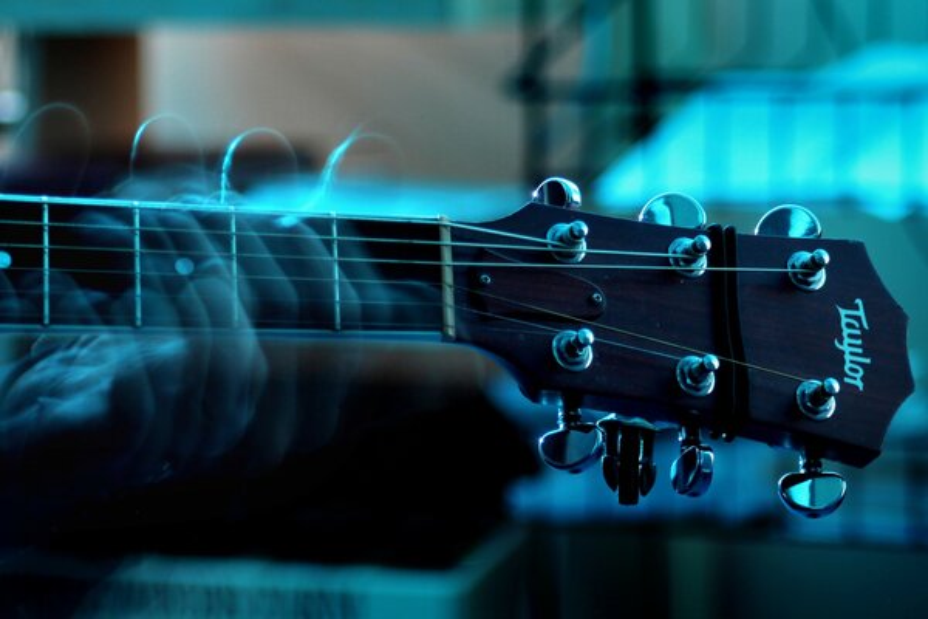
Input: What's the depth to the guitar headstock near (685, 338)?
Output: Roughly 77.1 centimeters.
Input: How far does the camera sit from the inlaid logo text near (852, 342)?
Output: Roughly 78.5 centimeters.
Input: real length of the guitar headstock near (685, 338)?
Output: Roughly 18.1 centimeters.
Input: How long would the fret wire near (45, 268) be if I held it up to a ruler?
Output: Roughly 4.6 centimeters.
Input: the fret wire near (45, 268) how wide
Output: Roughly 0.3 centimeters.
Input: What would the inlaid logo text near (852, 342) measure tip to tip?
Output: Roughly 3.4 centimeters.
